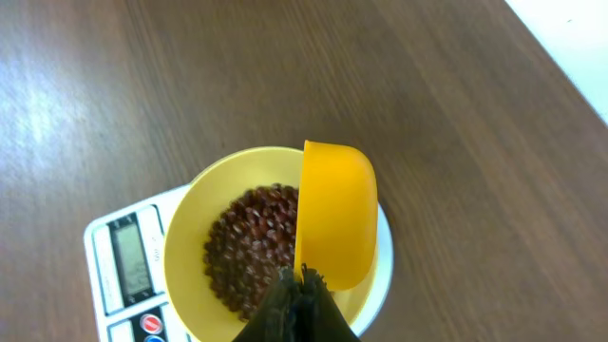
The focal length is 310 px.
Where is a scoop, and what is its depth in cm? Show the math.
Location: (338, 191)
Endpoints: (298, 213), (377, 220)
Apparent size = √((377 - 298)² + (220 - 213)²) = 79 px
Physical size ≈ 3.2 cm
Depth = focal length · physical size / apparent size = 310 · 3.2 / 79 = 12.6 cm
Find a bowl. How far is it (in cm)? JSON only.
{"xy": [258, 166], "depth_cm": 20.5}
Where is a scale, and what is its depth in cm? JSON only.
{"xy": [136, 317], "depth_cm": 21.6}
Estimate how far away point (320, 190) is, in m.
0.117
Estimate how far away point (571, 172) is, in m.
0.287
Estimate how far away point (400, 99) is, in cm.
31.1
